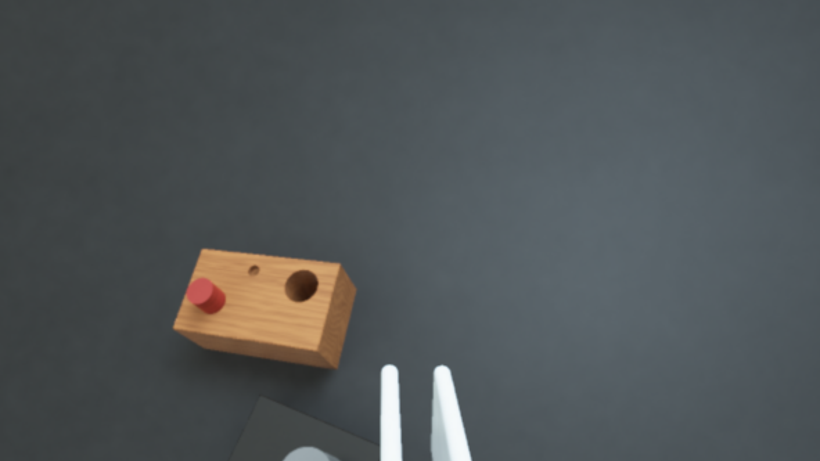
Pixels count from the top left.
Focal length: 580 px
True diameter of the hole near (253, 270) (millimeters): 6
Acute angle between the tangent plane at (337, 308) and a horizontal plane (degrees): 90
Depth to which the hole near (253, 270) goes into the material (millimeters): 4
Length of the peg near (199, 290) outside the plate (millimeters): 14
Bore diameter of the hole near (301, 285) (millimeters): 17
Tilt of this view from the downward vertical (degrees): 30
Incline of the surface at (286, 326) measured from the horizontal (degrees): 0
